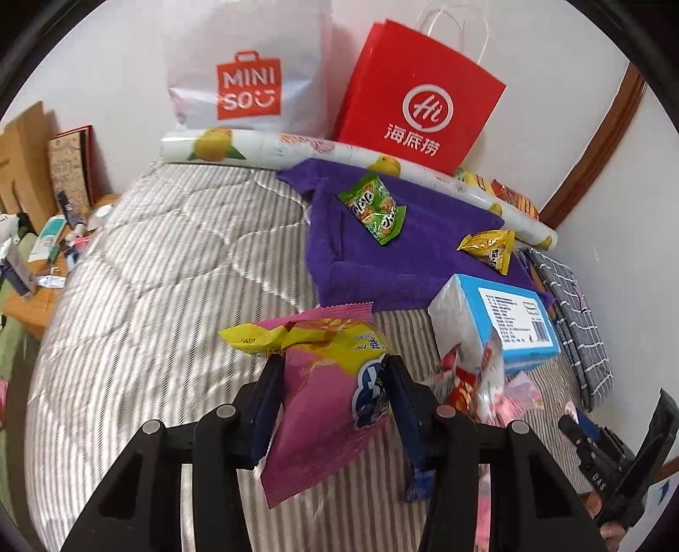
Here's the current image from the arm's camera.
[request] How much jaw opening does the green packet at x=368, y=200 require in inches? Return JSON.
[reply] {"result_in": 1.8}
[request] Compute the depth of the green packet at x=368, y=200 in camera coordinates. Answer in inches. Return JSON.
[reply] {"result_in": 11.2}
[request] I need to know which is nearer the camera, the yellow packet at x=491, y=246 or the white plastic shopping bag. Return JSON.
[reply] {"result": "white plastic shopping bag"}
